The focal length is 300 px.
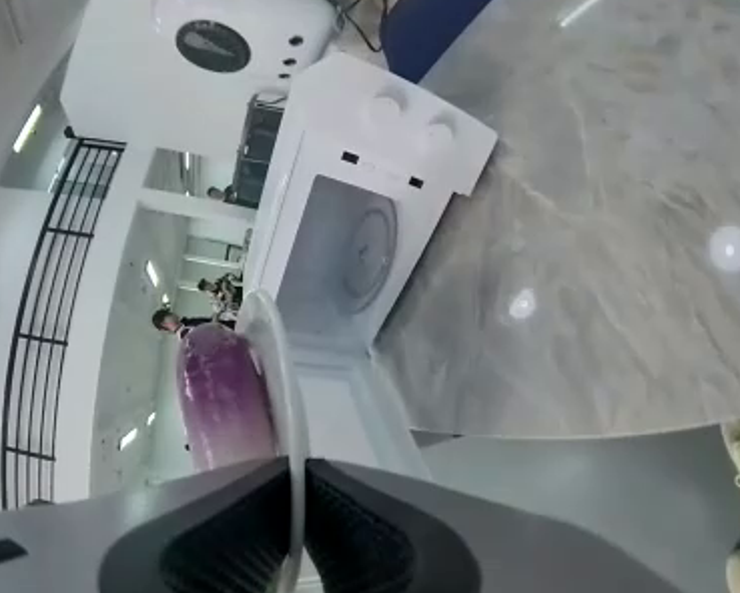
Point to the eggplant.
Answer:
(223,391)

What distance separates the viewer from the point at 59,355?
8.050ft

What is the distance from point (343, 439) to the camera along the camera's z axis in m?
0.397

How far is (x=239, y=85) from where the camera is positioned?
2.741m

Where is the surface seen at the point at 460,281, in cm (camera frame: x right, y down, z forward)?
(13.0, -2.2, 44.0)

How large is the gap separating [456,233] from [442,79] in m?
0.334

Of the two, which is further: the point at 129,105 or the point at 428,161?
the point at 129,105

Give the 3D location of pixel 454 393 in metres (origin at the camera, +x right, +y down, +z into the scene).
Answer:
(0.118, 0.131, 0.407)

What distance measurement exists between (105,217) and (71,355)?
1.848 metres

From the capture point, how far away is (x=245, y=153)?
312.6cm

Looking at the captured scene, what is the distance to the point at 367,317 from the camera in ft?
1.867

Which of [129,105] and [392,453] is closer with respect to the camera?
[392,453]

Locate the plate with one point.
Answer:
(283, 381)

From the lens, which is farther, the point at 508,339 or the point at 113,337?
the point at 113,337

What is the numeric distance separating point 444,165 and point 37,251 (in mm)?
4816

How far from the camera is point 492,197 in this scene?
1.350 ft

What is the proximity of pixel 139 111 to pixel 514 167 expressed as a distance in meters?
4.356

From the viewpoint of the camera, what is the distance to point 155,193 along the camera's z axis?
336.7cm

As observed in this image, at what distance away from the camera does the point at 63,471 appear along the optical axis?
209.9cm
